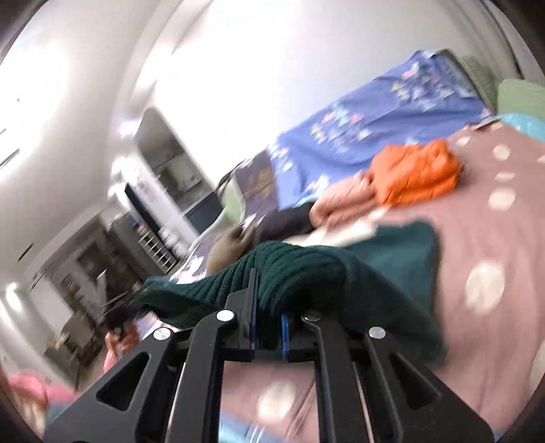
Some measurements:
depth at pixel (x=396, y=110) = 85.5 cm
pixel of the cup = no cup in view
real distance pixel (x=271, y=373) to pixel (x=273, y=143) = 145.1 cm
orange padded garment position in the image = (x=415, y=173)
